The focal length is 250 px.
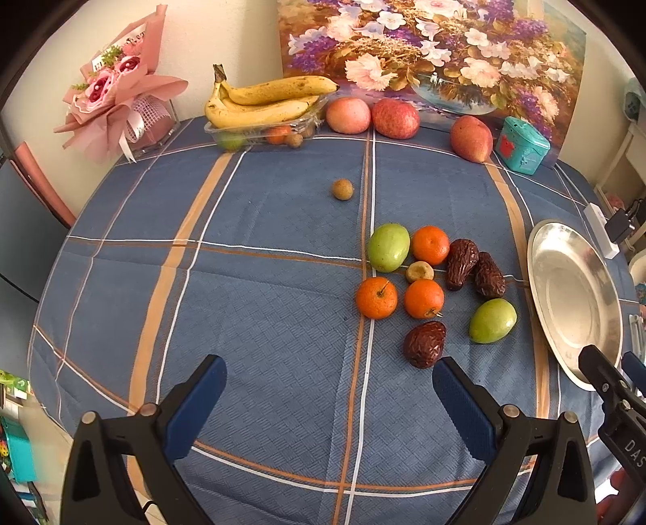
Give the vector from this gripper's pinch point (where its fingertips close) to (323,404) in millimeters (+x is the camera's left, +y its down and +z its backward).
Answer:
(3, 64, -55)

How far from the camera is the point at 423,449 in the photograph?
16.3 cm

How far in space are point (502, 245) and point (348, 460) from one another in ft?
0.939

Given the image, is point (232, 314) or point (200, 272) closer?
point (232, 314)

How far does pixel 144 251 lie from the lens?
0.266 m

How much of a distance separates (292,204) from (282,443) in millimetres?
250

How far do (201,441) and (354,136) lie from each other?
44.7 centimetres

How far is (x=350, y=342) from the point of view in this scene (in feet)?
0.685

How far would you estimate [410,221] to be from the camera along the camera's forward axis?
0.861 feet

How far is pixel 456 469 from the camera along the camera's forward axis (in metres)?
0.149

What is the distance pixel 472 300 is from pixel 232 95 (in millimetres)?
443

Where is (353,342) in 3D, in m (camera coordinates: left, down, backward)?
(-0.023, 0.051, -0.209)

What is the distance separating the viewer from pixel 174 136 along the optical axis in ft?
1.356

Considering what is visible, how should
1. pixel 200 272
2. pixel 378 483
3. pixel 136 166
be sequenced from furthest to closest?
1. pixel 136 166
2. pixel 200 272
3. pixel 378 483

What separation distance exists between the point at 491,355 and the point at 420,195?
202mm

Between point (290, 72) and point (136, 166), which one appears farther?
point (136, 166)

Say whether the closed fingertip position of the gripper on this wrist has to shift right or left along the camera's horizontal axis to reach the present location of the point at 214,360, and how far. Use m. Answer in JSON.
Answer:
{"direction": "left", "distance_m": 0.047}

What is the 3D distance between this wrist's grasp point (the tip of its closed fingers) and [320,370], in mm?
79

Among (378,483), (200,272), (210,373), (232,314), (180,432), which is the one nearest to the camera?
(180,432)

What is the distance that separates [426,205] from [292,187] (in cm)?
16.8

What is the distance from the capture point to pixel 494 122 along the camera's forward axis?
12.25 inches

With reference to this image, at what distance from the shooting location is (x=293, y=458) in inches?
6.47

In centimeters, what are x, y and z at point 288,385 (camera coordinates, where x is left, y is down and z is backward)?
(3.2, 8.6, -19.4)

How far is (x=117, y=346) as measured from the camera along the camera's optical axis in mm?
208

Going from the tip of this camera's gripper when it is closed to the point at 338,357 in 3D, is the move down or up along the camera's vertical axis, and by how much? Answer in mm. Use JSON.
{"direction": "down", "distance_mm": 28}

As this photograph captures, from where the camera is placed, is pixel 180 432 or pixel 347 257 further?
pixel 347 257

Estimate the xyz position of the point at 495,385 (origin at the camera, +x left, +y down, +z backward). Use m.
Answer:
(-0.158, 0.096, -0.179)
